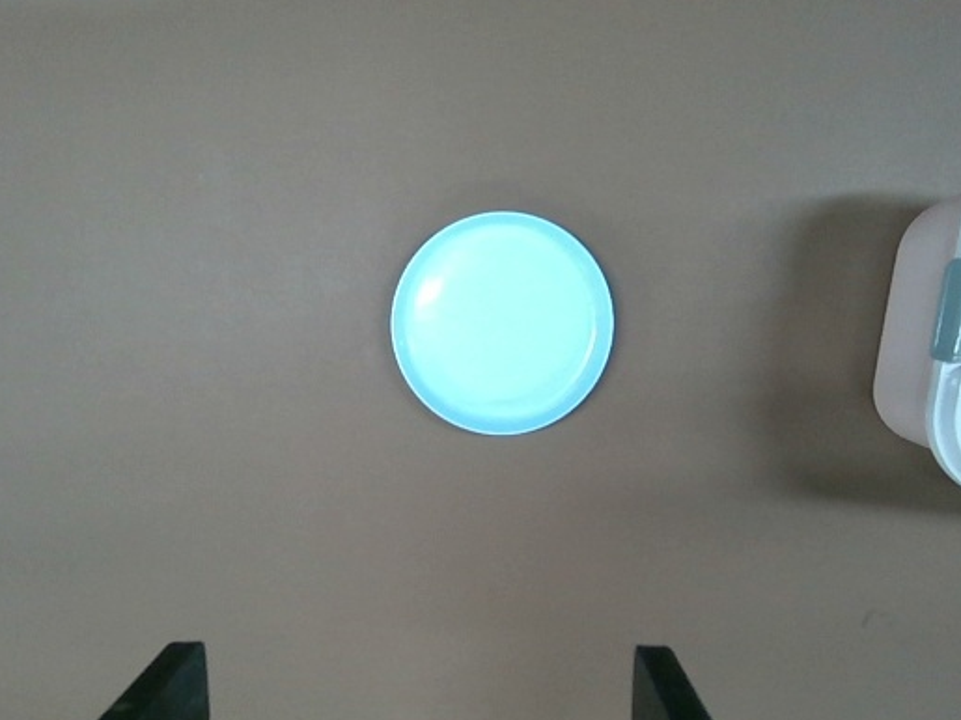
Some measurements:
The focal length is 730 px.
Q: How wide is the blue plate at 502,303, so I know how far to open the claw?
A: approx. 7.3 in
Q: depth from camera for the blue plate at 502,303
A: approx. 24.0 in
